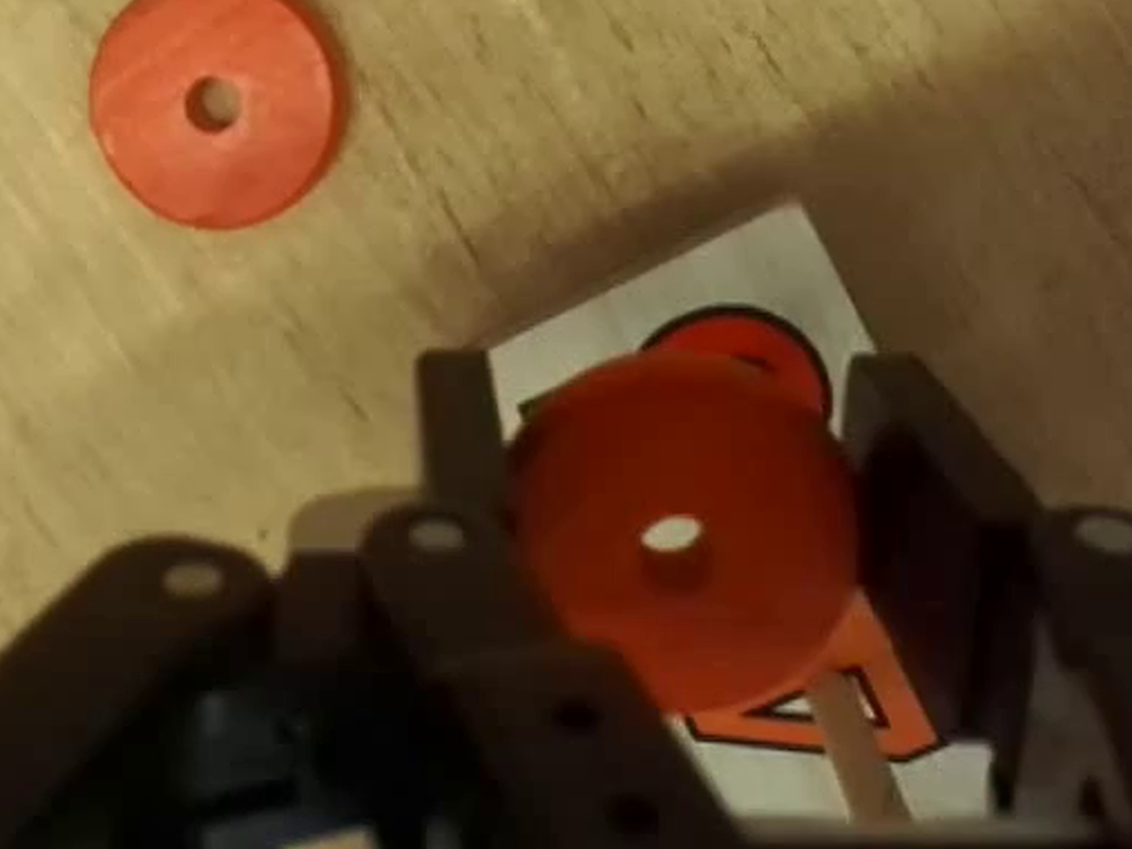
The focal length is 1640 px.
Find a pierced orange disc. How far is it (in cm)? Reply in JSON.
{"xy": [219, 94], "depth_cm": 23.8}
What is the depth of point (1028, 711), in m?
0.12
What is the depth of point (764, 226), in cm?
23.1
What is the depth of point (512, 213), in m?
0.24
